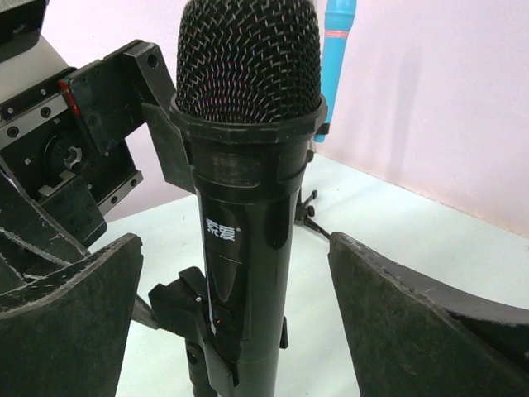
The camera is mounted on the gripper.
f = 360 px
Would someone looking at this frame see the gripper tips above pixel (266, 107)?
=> No
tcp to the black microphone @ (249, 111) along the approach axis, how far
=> 0.3 inches
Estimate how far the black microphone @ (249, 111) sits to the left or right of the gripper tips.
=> Right by 0.2 inches
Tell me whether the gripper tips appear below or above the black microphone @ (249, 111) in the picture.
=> Below
